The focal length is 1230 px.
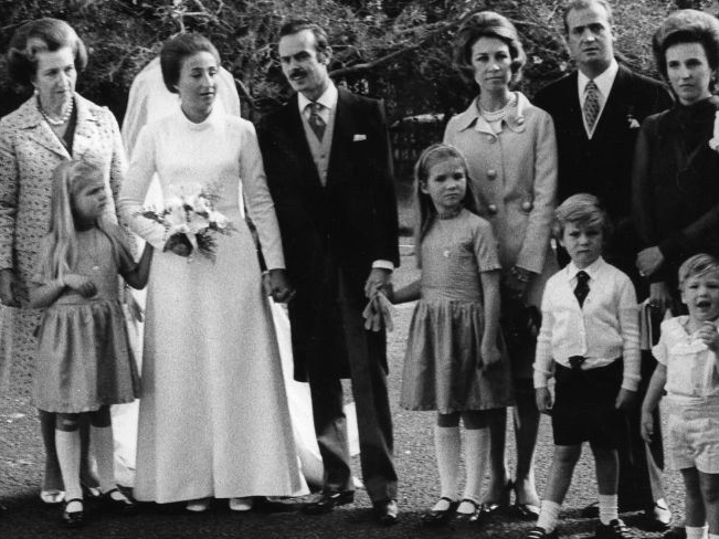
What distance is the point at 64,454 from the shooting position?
556 centimetres

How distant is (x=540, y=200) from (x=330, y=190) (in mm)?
956

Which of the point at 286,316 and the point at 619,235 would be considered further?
the point at 286,316

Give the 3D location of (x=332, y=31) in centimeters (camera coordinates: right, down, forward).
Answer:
(-13, -117, 599)

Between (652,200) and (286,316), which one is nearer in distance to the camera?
(652,200)

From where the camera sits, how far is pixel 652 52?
18.0 feet

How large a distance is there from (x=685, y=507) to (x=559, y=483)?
0.52 meters

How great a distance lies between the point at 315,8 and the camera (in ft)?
19.7

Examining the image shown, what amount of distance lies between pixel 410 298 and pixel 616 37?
1.57 meters

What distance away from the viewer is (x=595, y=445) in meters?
5.08

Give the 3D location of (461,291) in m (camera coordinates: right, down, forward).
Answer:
(0.45, 0.09, 5.41)

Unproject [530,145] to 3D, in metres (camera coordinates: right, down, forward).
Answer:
(0.75, -0.55, 5.39)

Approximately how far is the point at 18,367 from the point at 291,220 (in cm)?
144

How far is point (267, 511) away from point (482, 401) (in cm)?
115

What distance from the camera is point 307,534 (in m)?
5.41

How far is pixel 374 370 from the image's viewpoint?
5.66 metres

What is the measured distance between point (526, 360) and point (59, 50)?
2.53 meters

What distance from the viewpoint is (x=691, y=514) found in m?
4.99

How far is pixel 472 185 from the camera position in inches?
214

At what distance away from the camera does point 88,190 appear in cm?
552
